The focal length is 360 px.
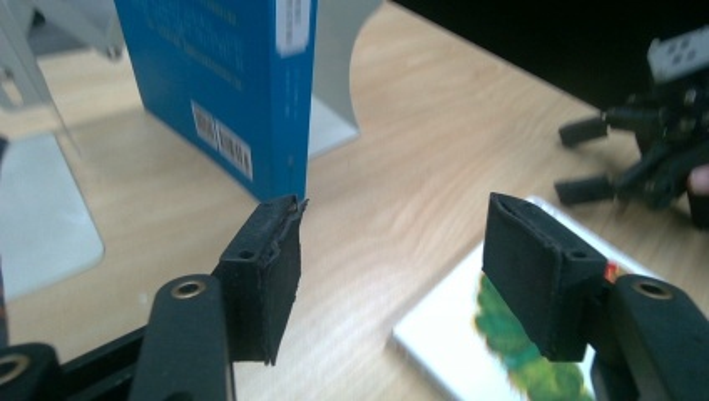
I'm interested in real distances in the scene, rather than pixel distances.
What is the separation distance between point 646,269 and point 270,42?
1.026 feet

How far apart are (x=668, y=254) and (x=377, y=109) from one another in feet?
0.92

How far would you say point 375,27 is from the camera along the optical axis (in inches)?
20.08

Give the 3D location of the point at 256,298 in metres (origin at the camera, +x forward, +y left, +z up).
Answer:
(0.072, 0.019, -0.020)

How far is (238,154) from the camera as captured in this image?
24.6 centimetres

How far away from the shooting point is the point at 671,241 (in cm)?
30.5

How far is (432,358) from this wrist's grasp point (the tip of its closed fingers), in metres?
0.12

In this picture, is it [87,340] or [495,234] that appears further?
[87,340]

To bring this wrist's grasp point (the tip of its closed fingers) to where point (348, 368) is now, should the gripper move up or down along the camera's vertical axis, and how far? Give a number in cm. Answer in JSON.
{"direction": "down", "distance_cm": 8.5}

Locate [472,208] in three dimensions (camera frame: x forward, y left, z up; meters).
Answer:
(0.295, -0.097, -0.007)

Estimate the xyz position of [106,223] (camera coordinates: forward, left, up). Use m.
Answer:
(0.232, 0.160, -0.015)

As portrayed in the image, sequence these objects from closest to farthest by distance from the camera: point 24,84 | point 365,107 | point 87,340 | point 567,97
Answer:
point 87,340
point 24,84
point 365,107
point 567,97

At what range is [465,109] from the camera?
15.65 inches

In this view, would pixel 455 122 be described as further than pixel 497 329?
Yes

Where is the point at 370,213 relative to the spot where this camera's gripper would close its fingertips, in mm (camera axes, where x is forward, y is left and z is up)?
(161, -2, -3)

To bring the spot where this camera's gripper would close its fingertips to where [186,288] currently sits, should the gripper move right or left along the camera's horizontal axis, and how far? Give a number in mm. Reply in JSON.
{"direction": "left", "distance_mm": 43}

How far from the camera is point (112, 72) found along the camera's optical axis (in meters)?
0.34

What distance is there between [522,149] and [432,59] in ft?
0.60

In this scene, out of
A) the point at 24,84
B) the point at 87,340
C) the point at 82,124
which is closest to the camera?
the point at 87,340

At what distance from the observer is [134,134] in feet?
0.96

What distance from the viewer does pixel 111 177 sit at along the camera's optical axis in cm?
25.8

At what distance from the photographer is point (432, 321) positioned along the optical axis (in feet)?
0.68

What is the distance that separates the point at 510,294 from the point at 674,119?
0.951ft

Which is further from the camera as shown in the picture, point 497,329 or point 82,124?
point 82,124

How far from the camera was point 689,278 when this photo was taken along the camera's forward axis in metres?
0.28

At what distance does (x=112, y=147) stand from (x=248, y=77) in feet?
0.52

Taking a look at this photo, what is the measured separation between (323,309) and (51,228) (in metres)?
0.18
